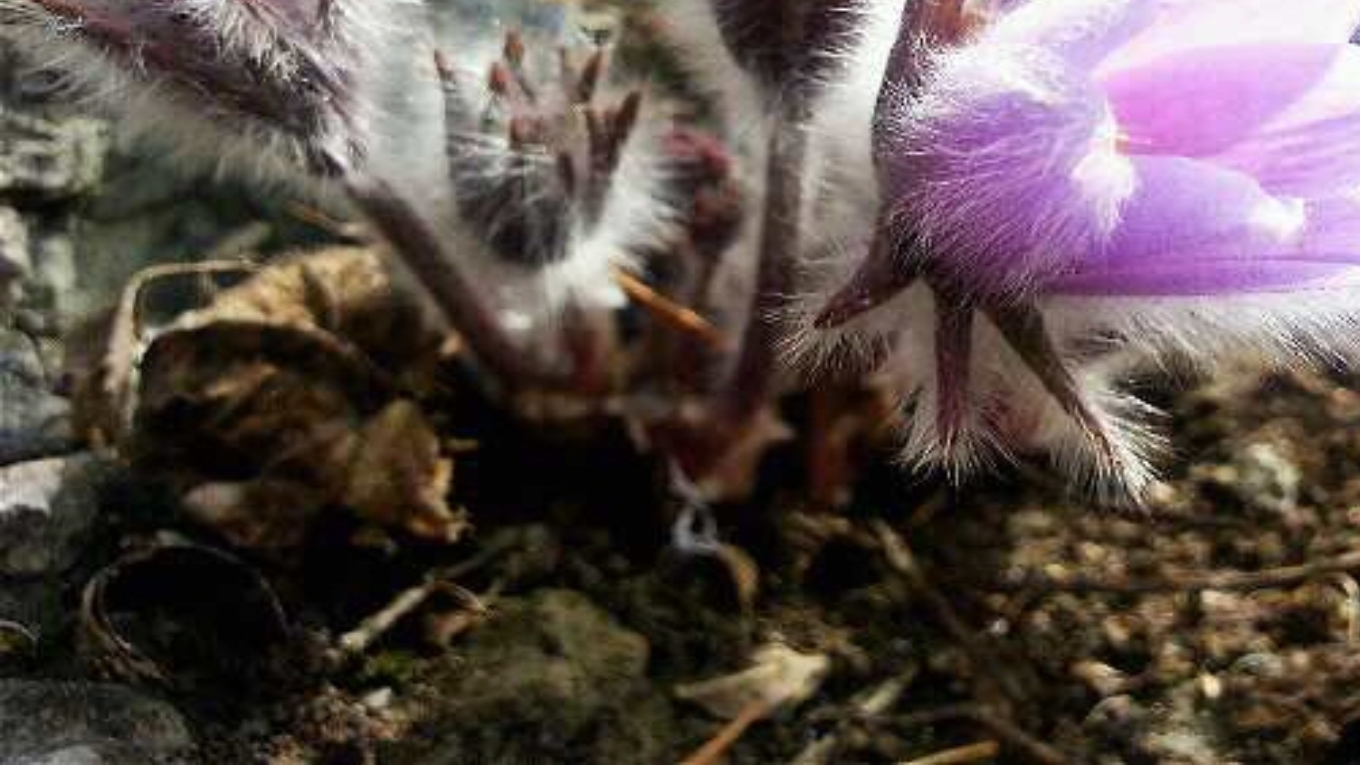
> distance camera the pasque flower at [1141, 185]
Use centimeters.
23 cm
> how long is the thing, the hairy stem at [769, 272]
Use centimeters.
3 cm
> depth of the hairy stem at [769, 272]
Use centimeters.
27 cm
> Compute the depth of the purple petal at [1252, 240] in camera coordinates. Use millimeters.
224 mm
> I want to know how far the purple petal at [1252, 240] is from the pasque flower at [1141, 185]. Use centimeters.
1 cm
